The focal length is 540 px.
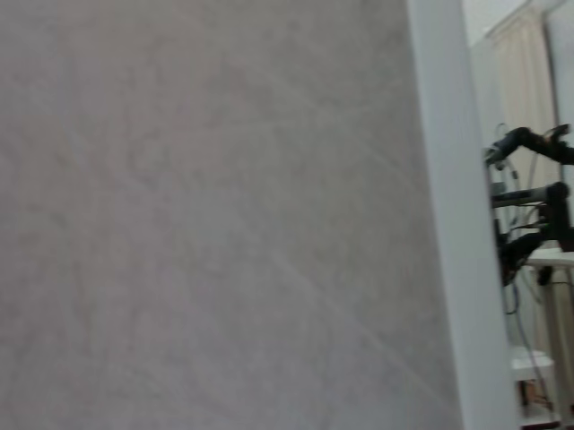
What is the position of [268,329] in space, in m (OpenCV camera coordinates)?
(-0.024, 0.113, 0.541)

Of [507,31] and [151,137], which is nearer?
[151,137]

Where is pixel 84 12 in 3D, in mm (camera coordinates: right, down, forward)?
(-200, -195, 527)

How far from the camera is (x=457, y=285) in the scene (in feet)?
1.830

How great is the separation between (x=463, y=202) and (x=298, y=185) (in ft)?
0.558

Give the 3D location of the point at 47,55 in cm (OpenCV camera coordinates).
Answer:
(-23.4, -15.3, 52.3)

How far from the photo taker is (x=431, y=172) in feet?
1.831

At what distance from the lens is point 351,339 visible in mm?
550

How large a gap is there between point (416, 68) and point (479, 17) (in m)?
2.543

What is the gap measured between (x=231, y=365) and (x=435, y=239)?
243 millimetres

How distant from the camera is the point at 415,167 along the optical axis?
0.561 metres

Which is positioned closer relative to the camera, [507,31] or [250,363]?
[250,363]

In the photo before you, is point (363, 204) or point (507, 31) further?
point (507, 31)

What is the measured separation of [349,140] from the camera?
553mm

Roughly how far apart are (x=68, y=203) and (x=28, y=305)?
104 mm

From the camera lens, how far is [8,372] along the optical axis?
1.700 ft

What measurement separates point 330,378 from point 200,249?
0.183 m

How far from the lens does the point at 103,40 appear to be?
528 millimetres

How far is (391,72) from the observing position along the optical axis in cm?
55.8

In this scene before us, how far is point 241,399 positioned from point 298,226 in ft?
0.589

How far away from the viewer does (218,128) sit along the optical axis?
53.8cm
